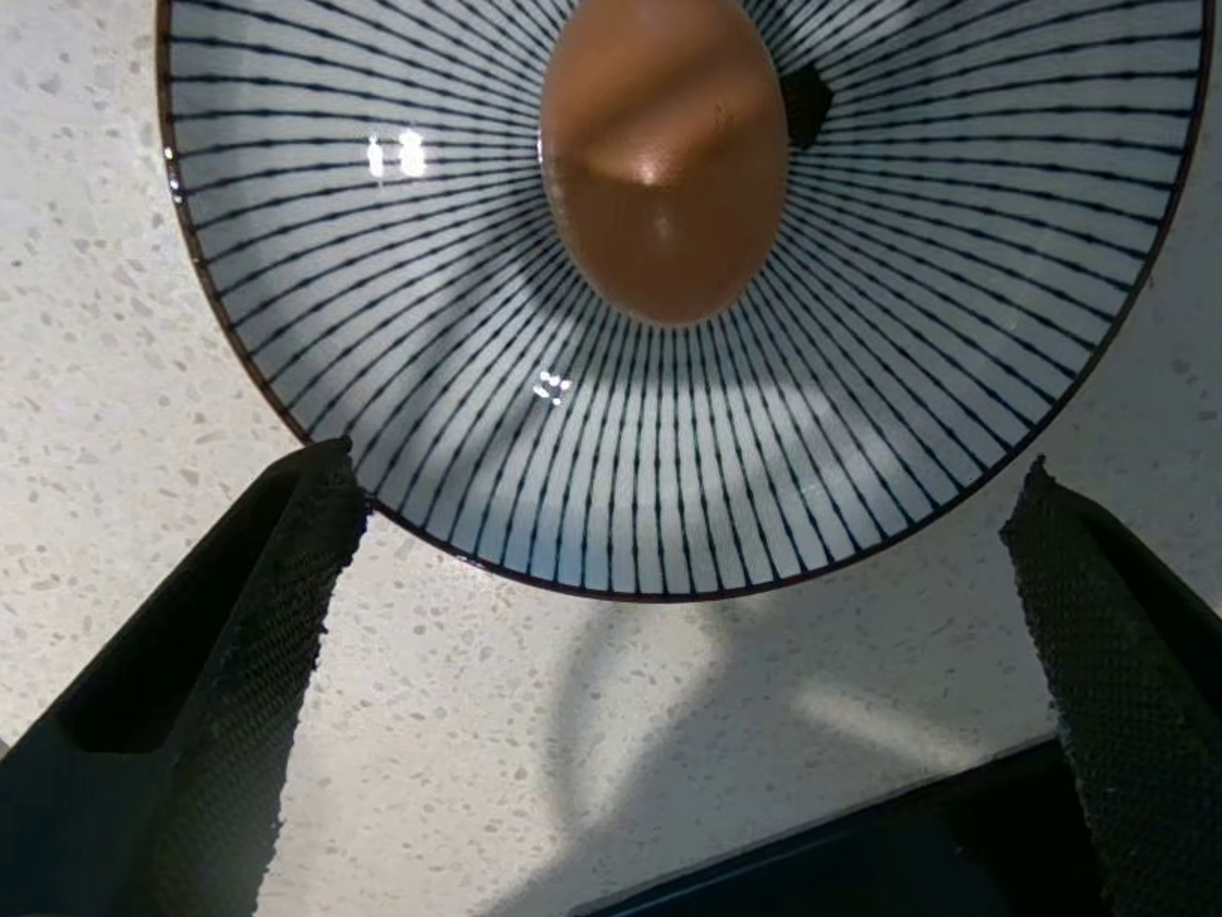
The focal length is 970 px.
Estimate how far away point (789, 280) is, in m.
0.202
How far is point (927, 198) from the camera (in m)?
0.195
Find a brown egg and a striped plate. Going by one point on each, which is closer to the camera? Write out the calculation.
Brown egg: pixel (665, 125), depth: about 15.4 cm
Striped plate: pixel (638, 462), depth: about 22.1 cm
Comparison: 15.4 < 22.1
Answer: brown egg
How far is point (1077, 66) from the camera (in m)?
0.177
